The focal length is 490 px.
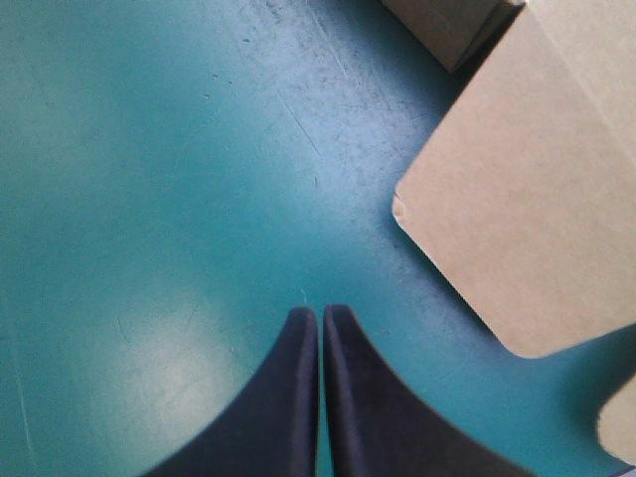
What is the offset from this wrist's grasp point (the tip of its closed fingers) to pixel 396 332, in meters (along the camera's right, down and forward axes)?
(0.047, 0.039, 0.173)

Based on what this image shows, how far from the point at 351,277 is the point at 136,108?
0.173 m

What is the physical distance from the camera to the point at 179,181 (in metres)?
0.310

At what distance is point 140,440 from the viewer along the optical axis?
0.988ft

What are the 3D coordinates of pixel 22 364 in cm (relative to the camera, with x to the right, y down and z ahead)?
(-18.2, 9.4, 31.0)

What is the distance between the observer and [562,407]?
283 mm

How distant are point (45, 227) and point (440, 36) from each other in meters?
0.267

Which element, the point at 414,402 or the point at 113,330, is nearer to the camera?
the point at 414,402

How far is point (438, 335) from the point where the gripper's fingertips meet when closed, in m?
0.190

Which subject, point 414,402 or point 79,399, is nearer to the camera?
point 414,402

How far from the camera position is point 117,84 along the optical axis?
0.318m

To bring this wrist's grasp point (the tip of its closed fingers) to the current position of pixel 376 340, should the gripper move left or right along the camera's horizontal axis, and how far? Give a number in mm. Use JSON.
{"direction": "right", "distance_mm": 36}

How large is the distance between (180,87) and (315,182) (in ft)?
0.347

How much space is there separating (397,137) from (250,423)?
25.0 centimetres

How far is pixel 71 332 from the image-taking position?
309 mm

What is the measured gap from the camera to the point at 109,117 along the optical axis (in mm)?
317

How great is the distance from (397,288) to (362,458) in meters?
0.238

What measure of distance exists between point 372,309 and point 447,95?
0.451 feet

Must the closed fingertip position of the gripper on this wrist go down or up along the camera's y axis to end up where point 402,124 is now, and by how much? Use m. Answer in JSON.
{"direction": "up", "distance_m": 0.086}

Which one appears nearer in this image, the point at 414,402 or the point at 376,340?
the point at 414,402

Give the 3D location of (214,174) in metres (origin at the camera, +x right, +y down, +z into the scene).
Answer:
(-0.063, -0.025, 0.309)

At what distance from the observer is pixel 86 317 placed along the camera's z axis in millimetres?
309

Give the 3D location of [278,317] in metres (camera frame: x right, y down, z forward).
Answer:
(-0.021, 0.063, 0.299)

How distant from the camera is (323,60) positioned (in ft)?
1.010

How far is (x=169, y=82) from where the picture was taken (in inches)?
12.40
